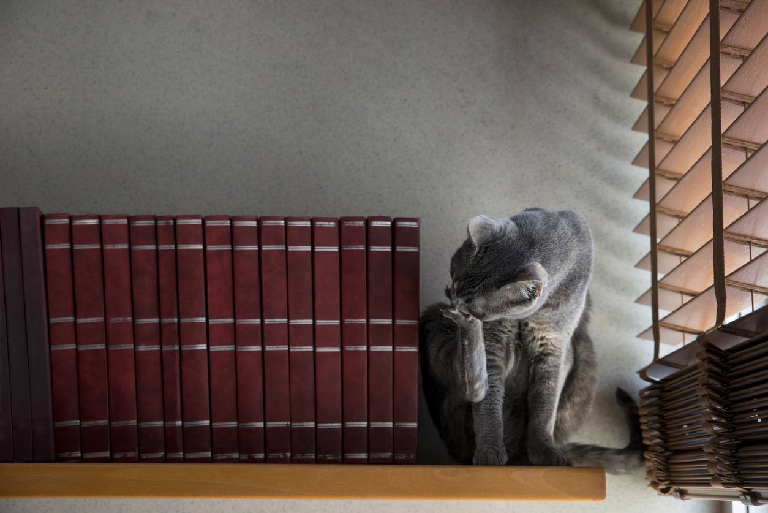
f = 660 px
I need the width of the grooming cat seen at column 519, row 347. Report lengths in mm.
214 mm.
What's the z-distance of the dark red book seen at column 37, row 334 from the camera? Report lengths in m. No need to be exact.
0.77 m.
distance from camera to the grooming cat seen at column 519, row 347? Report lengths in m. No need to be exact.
0.86 m.
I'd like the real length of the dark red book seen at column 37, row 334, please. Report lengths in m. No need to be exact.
0.30 m.
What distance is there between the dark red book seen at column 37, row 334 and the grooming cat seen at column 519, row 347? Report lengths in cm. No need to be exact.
59 cm.
